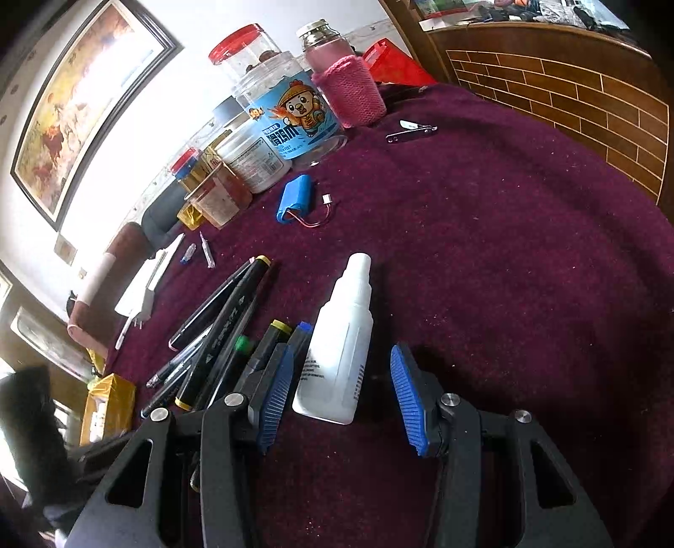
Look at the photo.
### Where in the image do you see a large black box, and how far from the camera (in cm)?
not found

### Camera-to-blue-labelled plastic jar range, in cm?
27.5 cm

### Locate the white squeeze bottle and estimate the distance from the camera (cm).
[341, 337], 12.2 cm

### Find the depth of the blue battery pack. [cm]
26.3 cm

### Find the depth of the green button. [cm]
no green button visible

